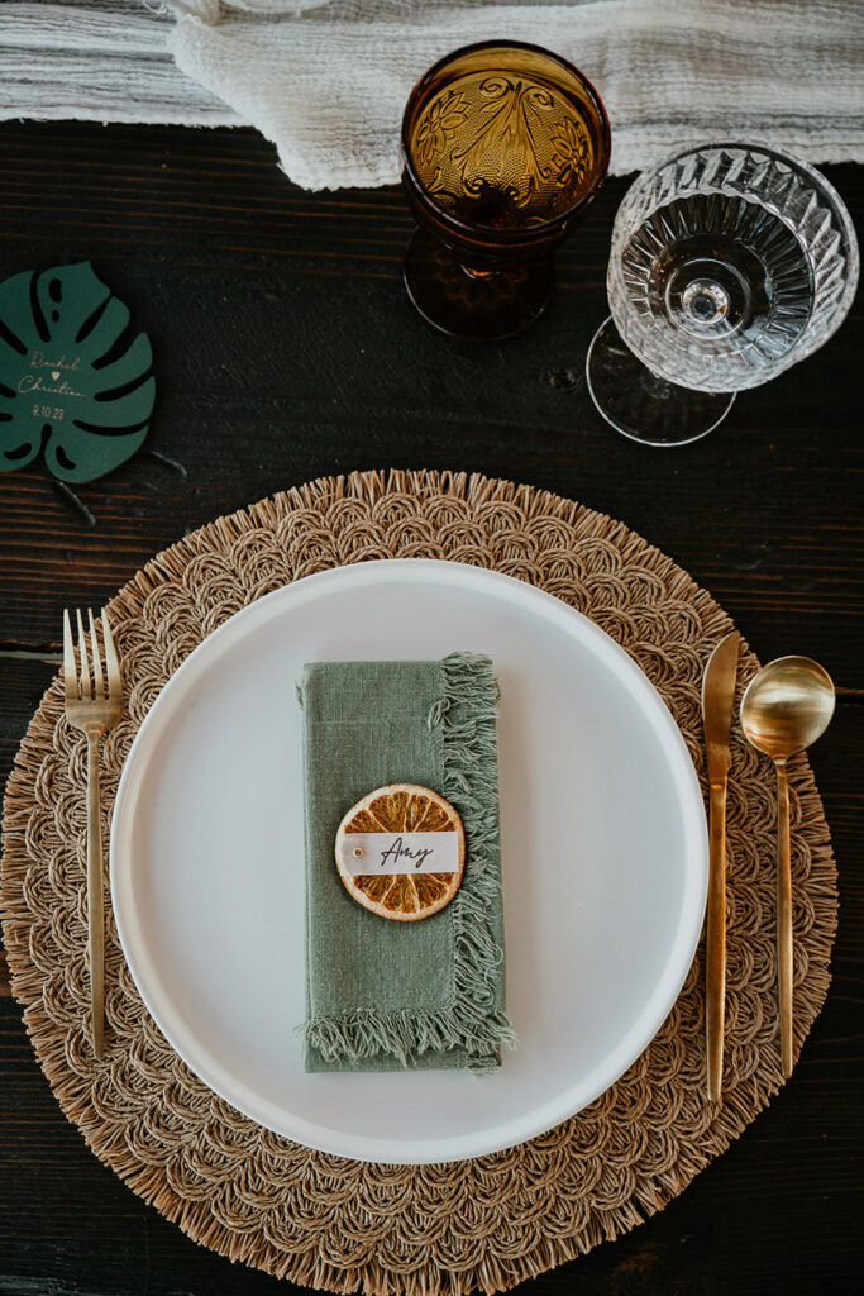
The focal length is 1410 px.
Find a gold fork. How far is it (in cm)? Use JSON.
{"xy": [95, 720], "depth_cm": 67.3}
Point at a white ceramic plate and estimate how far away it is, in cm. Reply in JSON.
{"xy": [552, 834], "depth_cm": 66.3}
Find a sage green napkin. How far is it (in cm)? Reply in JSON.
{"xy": [376, 953], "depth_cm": 62.6}
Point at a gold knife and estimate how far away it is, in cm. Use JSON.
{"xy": [717, 790], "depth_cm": 68.1}
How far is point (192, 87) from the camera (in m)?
0.731
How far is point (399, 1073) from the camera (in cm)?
64.2
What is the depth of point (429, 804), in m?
0.631
